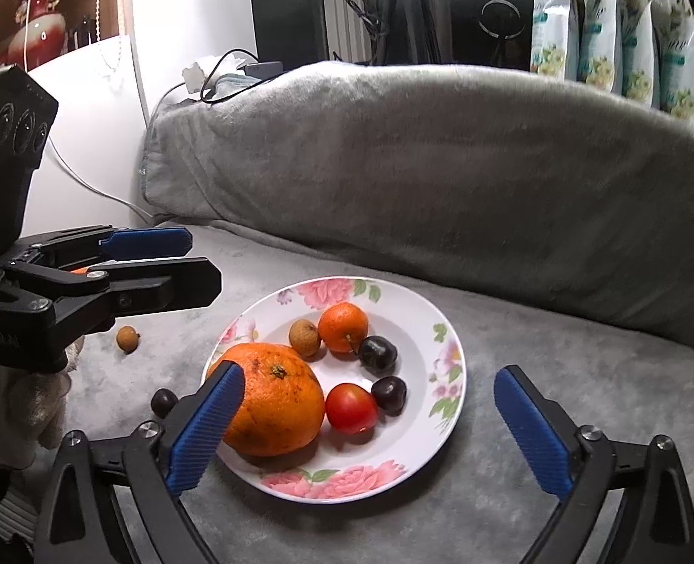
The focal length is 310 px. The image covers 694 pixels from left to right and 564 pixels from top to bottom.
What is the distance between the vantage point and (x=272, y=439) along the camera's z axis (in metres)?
0.14

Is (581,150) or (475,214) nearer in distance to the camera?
(581,150)

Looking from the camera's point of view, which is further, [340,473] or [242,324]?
[242,324]

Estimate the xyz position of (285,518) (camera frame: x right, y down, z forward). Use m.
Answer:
(-0.038, 0.137, 0.139)

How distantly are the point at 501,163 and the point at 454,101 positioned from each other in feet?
0.19

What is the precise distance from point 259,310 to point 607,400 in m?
0.28

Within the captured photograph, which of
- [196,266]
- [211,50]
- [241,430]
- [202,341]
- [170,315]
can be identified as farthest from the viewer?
[211,50]

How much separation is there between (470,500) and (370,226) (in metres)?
0.24

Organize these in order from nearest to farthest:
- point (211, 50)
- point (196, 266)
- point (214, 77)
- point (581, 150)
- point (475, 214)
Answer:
point (196, 266) < point (581, 150) < point (475, 214) < point (214, 77) < point (211, 50)

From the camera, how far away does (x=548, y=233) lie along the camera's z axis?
20.7cm

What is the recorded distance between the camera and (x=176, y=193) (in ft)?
1.46

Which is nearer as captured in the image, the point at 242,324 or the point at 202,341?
the point at 242,324

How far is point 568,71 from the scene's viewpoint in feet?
0.74

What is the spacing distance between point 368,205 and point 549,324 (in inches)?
7.67

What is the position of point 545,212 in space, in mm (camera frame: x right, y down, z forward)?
(153, -54, 199)

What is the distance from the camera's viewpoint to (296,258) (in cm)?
34.9

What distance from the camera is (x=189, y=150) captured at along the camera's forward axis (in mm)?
394

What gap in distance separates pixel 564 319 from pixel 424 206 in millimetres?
161

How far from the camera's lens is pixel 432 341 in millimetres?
204

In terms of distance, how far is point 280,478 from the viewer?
0.465ft

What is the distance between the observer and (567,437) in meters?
0.06

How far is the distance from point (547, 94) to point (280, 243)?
13.05 inches

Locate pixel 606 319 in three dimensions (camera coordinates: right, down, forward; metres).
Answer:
(0.235, 0.036, 0.206)
